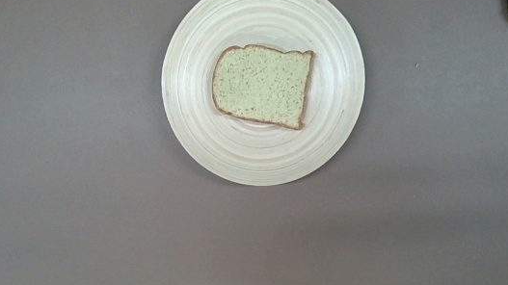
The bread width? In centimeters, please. 14.5 cm
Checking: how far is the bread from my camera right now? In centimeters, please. 56.7 cm
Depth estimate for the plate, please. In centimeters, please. 59.0 cm
